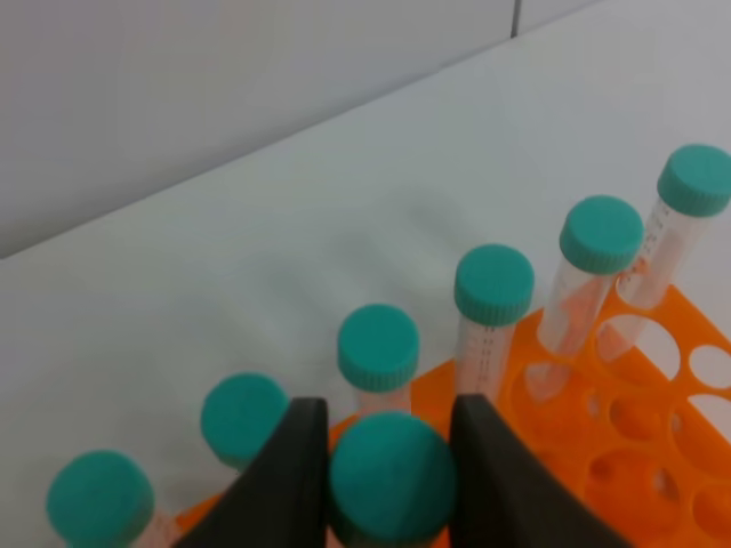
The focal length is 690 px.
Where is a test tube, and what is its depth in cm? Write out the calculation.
Position in the image: (391, 473)
Endpoints: (329, 479), (455, 479)
Span in pixels = 455 − 329 = 126 px
Actual span ≈ 1.9 cm
Distance from the camera = focal length × actual span ÷ span in pixels = 690 × 1.9 ÷ 126 = 10.4 cm
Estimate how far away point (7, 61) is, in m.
0.289
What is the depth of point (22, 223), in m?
0.344
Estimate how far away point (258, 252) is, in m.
0.332
